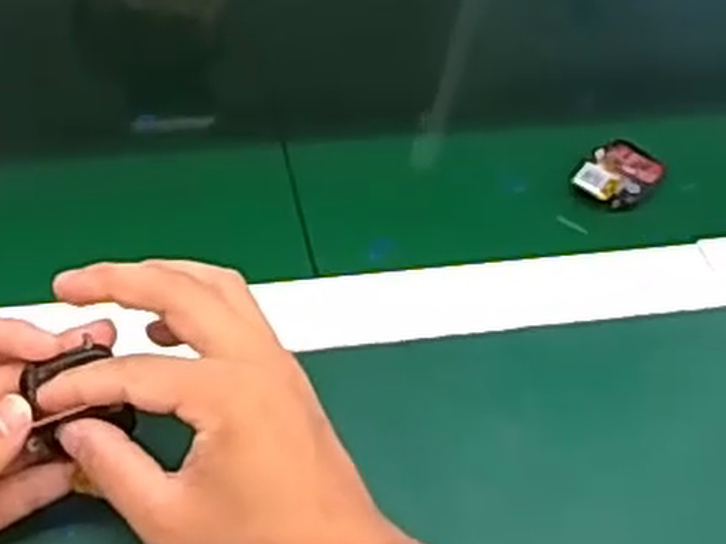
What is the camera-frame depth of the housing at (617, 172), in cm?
60.2
